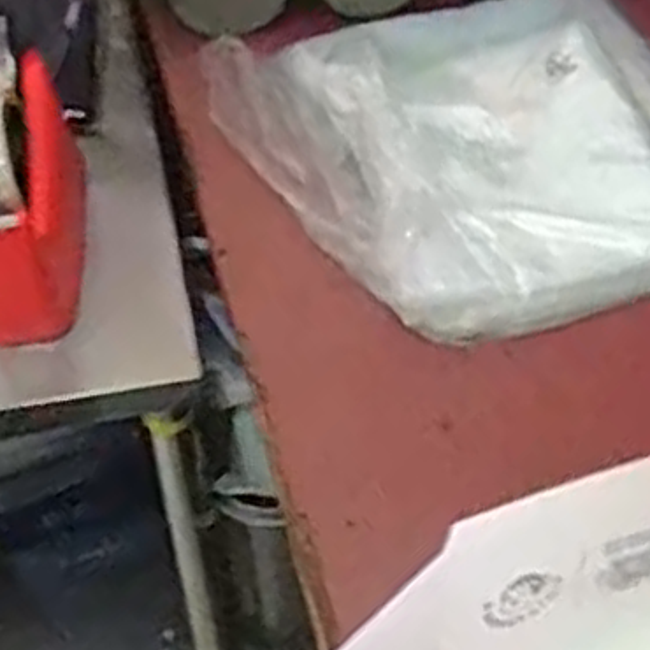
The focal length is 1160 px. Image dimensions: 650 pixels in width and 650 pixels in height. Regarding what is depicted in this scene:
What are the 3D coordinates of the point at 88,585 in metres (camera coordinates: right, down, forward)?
(-0.277, 0.306, 1.343)

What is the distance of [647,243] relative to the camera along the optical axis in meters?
0.782

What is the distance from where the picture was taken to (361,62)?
901mm

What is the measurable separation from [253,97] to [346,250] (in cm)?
15.8

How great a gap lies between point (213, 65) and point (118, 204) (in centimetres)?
14.3

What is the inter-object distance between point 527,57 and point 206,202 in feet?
0.905

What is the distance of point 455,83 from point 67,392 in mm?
372

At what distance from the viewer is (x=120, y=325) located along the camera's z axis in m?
0.858

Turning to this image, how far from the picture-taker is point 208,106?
890mm

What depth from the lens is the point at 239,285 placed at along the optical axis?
0.812m

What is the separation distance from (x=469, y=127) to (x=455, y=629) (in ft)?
1.579

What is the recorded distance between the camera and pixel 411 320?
2.568 ft

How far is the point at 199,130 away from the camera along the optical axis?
889 millimetres

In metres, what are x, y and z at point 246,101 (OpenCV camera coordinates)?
(-0.059, -0.168, 0.889)

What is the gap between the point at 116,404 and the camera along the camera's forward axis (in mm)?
806

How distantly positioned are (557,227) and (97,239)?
383mm

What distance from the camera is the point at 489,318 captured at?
0.767 meters

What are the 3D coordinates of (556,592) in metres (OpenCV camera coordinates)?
(0.098, 0.114, 0.483)
